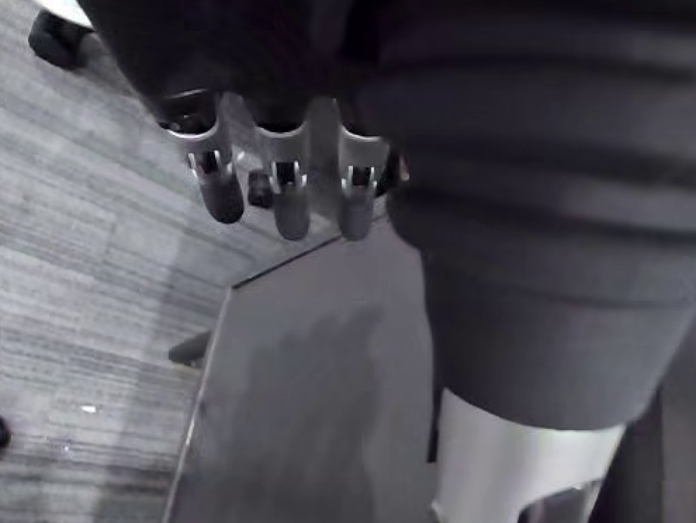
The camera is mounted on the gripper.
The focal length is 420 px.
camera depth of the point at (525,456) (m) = 0.06
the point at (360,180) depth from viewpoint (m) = 0.14
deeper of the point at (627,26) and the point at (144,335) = point at (144,335)
